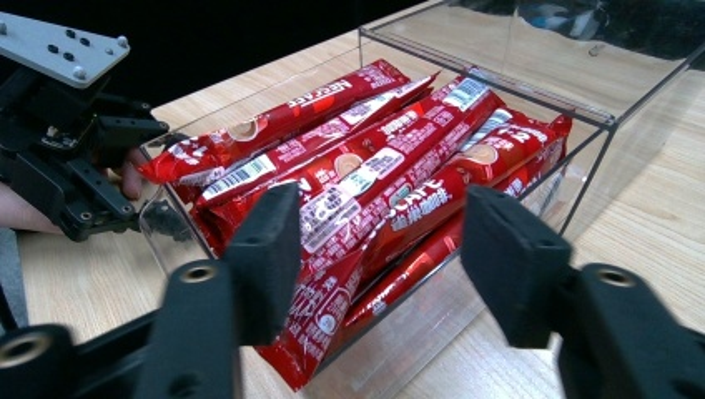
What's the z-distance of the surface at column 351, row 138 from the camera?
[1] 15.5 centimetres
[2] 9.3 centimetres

1

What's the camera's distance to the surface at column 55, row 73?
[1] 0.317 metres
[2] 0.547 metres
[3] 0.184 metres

3

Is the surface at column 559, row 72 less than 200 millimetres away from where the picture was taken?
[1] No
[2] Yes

1

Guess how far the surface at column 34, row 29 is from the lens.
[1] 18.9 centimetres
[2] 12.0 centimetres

1

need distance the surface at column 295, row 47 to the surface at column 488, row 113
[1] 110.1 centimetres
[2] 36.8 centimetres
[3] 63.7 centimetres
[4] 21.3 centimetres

1

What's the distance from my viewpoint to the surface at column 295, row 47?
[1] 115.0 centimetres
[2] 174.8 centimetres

1

